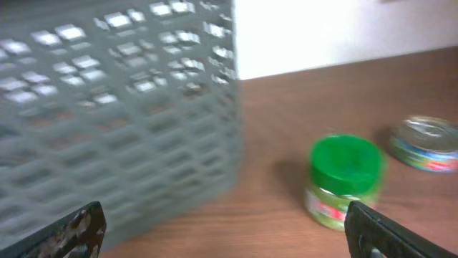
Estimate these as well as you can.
**To close the sideways distance to the green-lidded jar, should the arm shift right or left as seen by the wrist camera? Answer in JSON.**
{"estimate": "right"}

**Gust hitting the green-lidded jar on its centre-facing side: would it move left or right in the photo? Answer in JSON.**
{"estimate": "right"}

